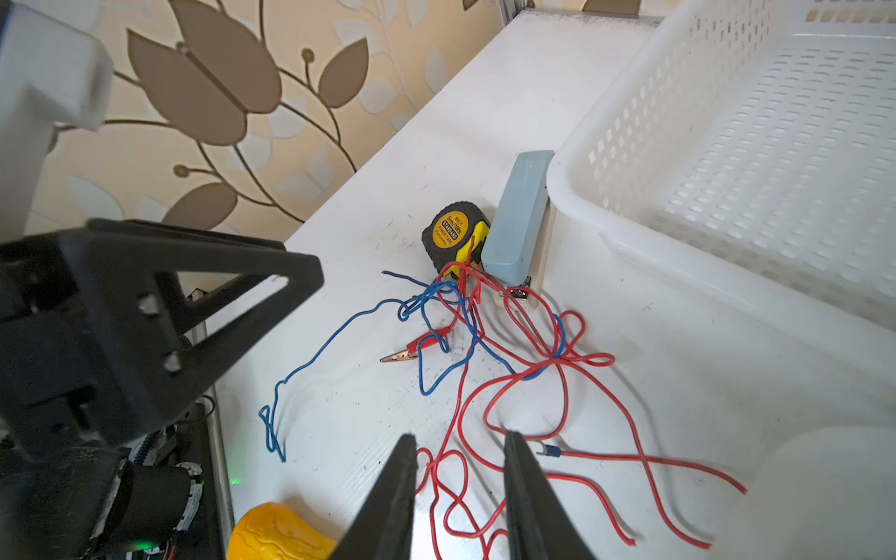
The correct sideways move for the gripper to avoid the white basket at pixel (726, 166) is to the left.
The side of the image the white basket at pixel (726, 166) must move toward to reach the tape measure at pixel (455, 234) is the left.
